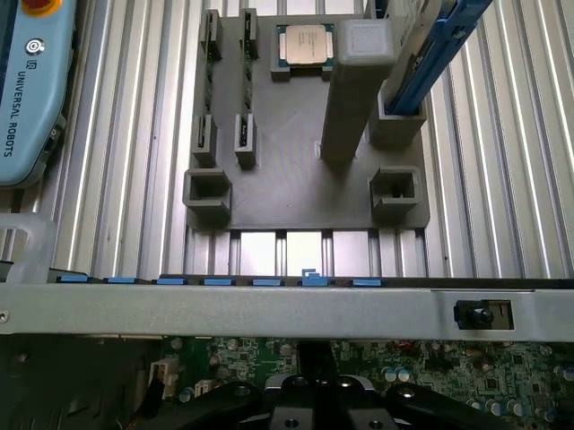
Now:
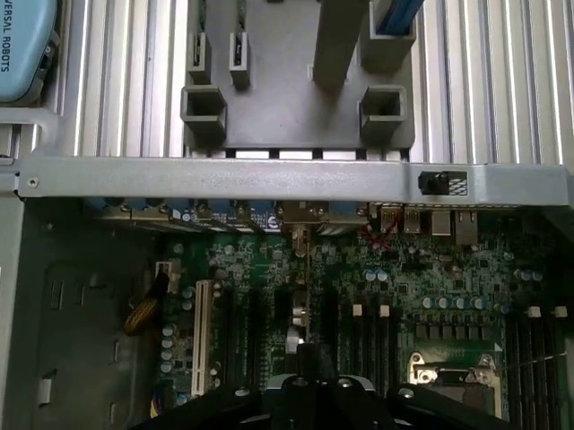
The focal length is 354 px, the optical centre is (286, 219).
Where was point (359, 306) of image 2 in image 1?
hidden
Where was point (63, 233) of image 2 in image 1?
[39, 359]
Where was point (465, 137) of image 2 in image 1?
[483, 214]
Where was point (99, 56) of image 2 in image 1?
[104, 137]
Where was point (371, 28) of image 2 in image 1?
[380, 109]
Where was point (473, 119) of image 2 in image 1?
[490, 195]
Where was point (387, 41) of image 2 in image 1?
[396, 121]
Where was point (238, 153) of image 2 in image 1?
[243, 234]
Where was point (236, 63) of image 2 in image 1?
[241, 143]
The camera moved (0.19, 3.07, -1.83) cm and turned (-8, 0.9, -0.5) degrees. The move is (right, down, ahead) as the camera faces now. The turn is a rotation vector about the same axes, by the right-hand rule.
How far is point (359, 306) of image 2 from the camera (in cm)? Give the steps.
Match in image 1: hidden, so can't triangulate
Depth by eye ≈ 26.9 cm
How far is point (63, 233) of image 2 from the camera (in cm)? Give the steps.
Match in image 1: (39, 359)
Lens distortion: small
Without the rotation = (39, 359) rotated by (8, -0.9, 0.5) degrees = (41, 304)
Disparity in y = 304 - 233 = 71 px
Pixels from centre = 304 - 219 = 85 px
Depth = (focal length · move down - pixels from centre · move ahead) / disparity = (354 · 3.07 - 85 · (-1.83)) / 71 = (1086.78 - (-155.55)) / 71 = 1242.33 / 71 = 17.5 cm
